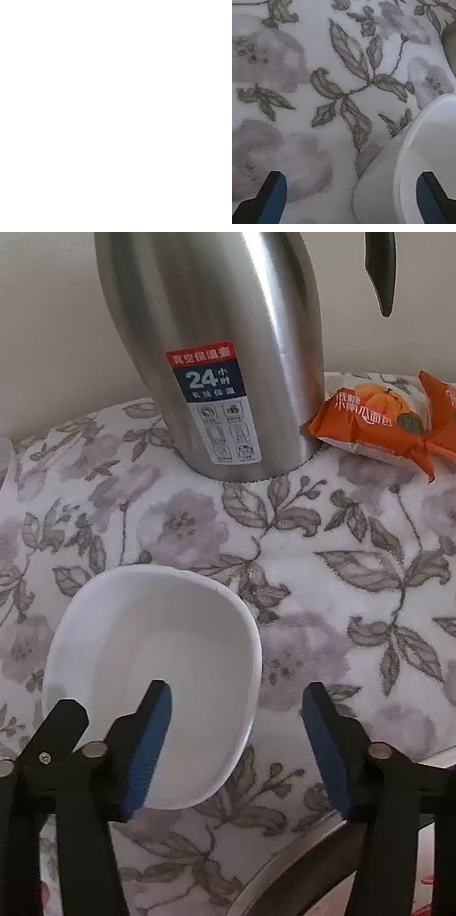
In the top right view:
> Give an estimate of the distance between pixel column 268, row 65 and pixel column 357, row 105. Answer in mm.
70 mm
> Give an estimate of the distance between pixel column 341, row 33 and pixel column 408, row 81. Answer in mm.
74 mm
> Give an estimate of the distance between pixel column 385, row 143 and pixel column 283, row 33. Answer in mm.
111 mm
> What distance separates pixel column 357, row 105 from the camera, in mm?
190 mm
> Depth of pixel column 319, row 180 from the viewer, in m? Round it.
0.16 m
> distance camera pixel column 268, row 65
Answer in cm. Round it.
17 cm
